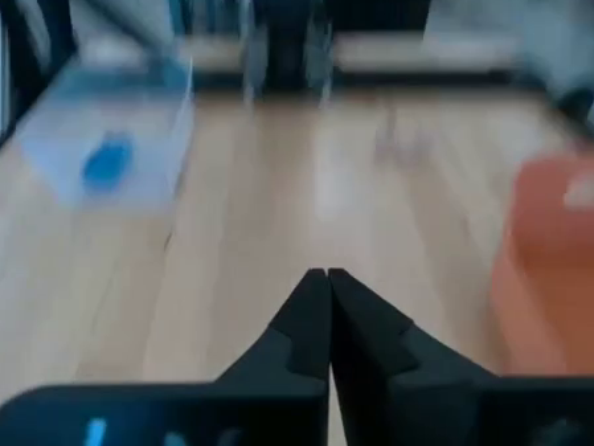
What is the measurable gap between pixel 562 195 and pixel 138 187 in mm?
373

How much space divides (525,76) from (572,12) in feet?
11.542

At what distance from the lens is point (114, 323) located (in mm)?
331

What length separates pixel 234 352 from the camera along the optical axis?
0.316 meters

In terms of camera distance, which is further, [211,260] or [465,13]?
[465,13]

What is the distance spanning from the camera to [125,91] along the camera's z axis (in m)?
0.545

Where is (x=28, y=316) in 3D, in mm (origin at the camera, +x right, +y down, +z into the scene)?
(-214, 75, 333)

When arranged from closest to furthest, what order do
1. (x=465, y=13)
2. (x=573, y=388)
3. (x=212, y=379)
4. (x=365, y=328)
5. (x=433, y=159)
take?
(x=573, y=388) < (x=365, y=328) < (x=212, y=379) < (x=433, y=159) < (x=465, y=13)

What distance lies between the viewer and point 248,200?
1.439ft

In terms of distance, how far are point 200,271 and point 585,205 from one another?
313mm

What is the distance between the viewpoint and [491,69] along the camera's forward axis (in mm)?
639

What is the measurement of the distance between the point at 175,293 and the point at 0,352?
0.132 meters

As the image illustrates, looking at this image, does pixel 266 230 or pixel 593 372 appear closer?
pixel 593 372

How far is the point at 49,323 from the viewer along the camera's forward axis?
1.079 feet

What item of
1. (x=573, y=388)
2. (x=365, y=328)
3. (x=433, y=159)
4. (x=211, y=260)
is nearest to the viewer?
(x=573, y=388)

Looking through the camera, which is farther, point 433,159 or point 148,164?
point 433,159

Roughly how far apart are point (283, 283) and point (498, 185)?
267 millimetres

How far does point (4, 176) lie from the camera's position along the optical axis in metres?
0.459

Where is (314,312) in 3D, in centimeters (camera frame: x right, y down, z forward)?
(0.3, 1.7, 7.9)

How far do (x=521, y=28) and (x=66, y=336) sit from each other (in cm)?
364.4

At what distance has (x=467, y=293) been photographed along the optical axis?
0.358 m

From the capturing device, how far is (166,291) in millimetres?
354

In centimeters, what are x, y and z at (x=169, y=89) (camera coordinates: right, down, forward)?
(-16.4, -17.2, 54.1)
